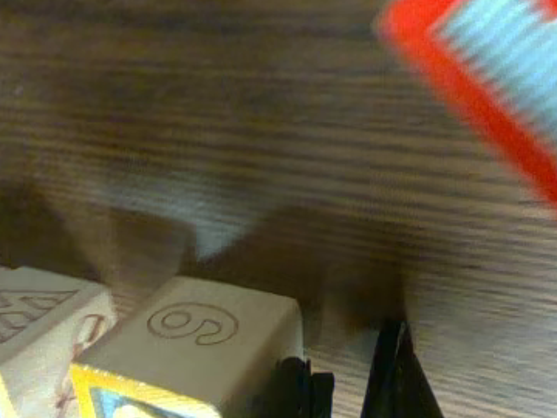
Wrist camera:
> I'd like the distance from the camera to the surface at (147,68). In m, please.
Roughly 0.096 metres from the viewpoint.
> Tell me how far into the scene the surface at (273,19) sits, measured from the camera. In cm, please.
I'd estimate 8.2 centimetres.
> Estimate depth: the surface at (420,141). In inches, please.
Looks like 3.1 inches.
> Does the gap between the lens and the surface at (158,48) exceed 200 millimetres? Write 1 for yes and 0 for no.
0
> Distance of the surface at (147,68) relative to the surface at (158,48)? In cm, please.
About 0.5 centimetres, straight-line.
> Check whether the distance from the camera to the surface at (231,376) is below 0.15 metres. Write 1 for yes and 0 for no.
1
